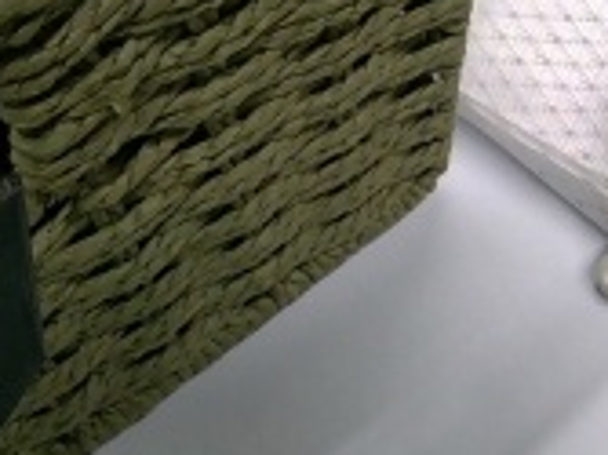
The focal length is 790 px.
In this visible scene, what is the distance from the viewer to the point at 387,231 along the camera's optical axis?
0.645 ft

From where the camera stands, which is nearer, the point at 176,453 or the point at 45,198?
the point at 45,198

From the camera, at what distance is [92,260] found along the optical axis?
0.433 feet

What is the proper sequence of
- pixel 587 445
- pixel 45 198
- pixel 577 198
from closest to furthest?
pixel 45 198
pixel 587 445
pixel 577 198

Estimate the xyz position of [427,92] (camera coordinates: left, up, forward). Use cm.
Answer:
(-2.6, 2.8, 16.4)

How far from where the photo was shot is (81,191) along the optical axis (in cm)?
12.3

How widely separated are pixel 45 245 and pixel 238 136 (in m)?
0.035

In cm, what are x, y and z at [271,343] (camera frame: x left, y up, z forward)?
(0.7, -2.6, 18.3)

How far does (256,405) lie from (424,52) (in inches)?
3.30

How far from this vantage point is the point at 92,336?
0.479 feet

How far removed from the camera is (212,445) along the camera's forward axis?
172 mm

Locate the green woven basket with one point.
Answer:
[249,38]

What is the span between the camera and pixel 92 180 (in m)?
0.122

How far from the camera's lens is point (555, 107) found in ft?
0.685

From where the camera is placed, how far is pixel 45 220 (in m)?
0.124

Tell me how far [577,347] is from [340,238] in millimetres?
60

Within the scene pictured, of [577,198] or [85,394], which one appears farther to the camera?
[577,198]

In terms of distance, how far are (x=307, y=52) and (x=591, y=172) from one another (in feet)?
0.330
